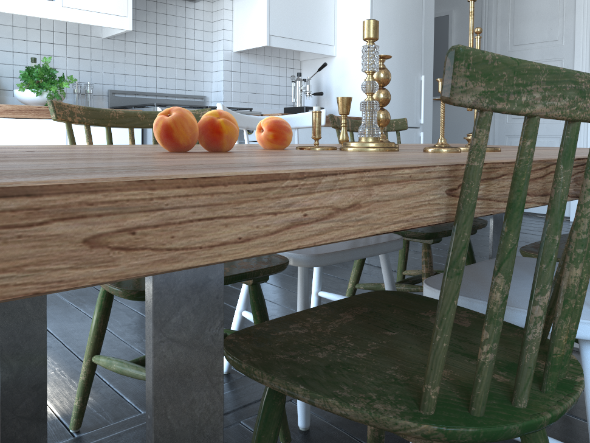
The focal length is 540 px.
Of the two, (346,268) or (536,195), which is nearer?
(536,195)

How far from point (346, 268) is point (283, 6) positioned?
5.76ft

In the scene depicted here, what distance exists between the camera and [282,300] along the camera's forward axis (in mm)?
2486

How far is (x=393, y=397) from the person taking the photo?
65 centimetres

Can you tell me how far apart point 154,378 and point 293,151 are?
2.32ft

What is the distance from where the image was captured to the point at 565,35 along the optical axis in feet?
15.5

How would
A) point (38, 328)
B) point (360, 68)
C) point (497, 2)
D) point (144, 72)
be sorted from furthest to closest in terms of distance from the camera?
point (497, 2) → point (360, 68) → point (144, 72) → point (38, 328)

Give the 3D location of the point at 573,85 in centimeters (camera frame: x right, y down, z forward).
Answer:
(27, -13, 51)

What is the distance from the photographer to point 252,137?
10.6 ft

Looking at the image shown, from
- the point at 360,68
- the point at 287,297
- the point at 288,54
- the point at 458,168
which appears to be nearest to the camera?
the point at 458,168

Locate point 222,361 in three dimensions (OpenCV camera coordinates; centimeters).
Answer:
(-8, 14, 58)

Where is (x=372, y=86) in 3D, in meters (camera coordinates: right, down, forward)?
(0.18, -0.31, 1.22)

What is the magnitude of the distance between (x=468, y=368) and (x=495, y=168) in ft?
0.91

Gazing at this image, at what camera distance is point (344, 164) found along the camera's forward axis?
0.52m

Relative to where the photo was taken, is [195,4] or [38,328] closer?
[38,328]

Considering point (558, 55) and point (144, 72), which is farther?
point (558, 55)

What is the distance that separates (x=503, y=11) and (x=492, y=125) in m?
1.14

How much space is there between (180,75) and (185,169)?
335cm

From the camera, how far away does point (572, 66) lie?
473 centimetres

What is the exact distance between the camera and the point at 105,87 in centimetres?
326

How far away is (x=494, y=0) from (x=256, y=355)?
5.39 meters

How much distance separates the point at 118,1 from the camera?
9.35ft

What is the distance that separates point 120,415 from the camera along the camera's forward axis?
150 centimetres
